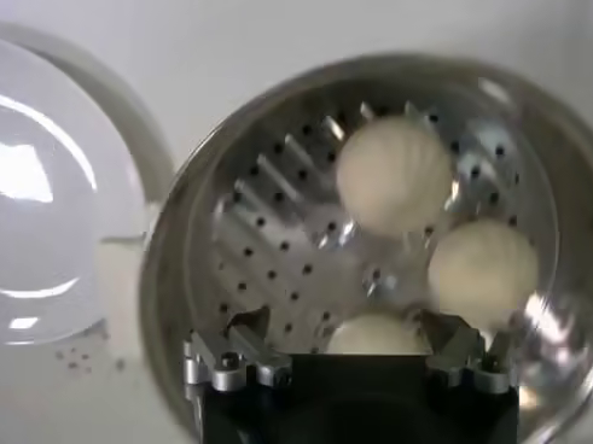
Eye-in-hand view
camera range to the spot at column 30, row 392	0.52 meters
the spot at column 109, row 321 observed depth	0.49 meters
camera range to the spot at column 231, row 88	0.40 meters
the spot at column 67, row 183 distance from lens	0.43 meters
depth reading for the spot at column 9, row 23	0.38 meters
